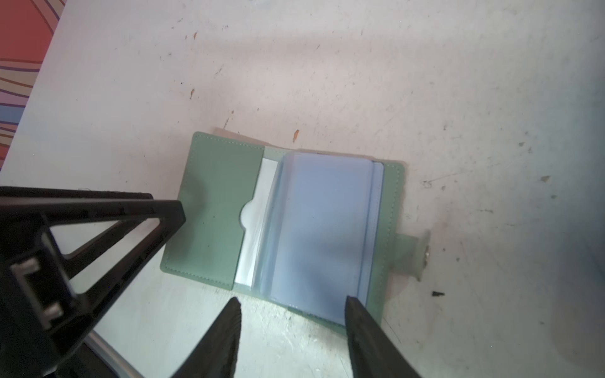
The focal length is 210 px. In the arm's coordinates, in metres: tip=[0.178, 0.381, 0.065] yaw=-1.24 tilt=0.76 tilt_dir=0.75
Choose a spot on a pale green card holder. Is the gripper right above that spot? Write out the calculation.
Pale green card holder: pixel (219, 202)
Spot straight below the gripper: (312, 287)
Offset right in the picture ≈ -0.070 m
Offset up in the picture ≈ 0.055 m
Picture right, in the arm's axes = (cos(yaw), sin(yaw)) = (cos(-1.24), sin(-1.24)) = (0.325, -0.946)
Picture up, in the arm's axes = (-sin(yaw), cos(yaw)) = (0.946, 0.325)
Move = offset right × picture right + offset up × picture up = -0.070 × (0.325, -0.946) + 0.055 × (0.946, 0.325) = (0.029, 0.084) m
New position = tip + move = (0.178, 0.381) + (0.029, 0.084) = (0.207, 0.465) m
Distance to move = √(0.029² + 0.084²) = 0.089 m
Lined up (within 0.02 m)? 0.089 ≥ 0.02, so no
